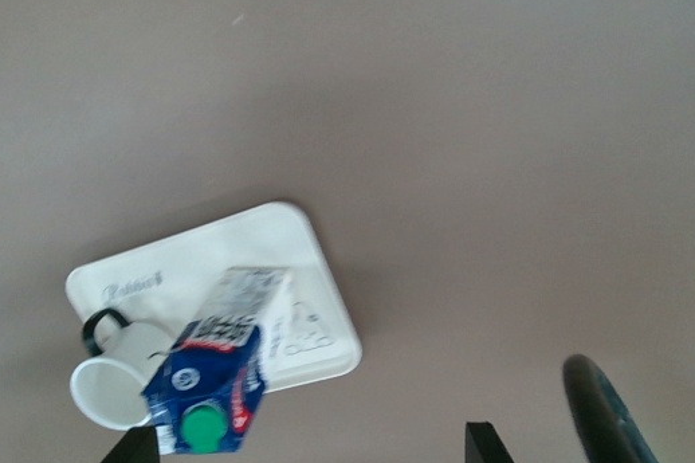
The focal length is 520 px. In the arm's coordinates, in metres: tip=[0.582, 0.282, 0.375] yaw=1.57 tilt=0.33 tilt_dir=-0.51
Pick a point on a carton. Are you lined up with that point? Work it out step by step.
Carton: pixel (220, 368)
Going straight down, the gripper lands at: (393, 154)
Error right in the picture ≈ -0.124 m
Error up in the picture ≈ -0.136 m
Picture right, in the arm's axes = (cos(yaw), sin(yaw)) = (cos(1.57), sin(1.57)) = (0.001, 1.000)
Picture up, in the arm's axes = (-sin(yaw), cos(yaw)) = (-1.000, 0.001)
Move = error right · picture right + error up · picture up = -0.124 · (0.001, 1.000) + (-0.136) · (-1.000, 0.001) = (0.136, -0.124) m
Goal = tip + move = (0.582, 0.282) + (0.136, -0.124) = (0.718, 0.158) m
Distance to move = √(0.136² + (-0.124)²) = 0.184 m
Lined up (within 0.02 m)? 0.184 ≥ 0.02, so no
